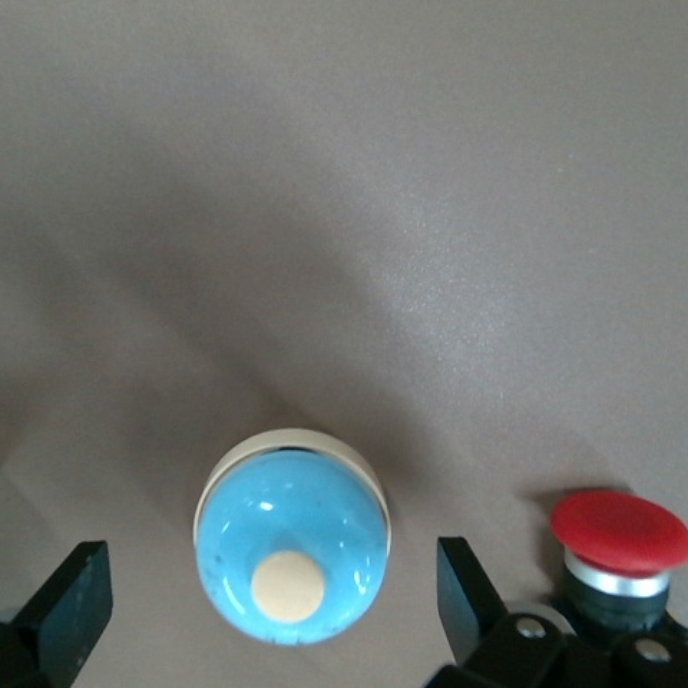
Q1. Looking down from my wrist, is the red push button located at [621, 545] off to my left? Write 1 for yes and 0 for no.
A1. 0

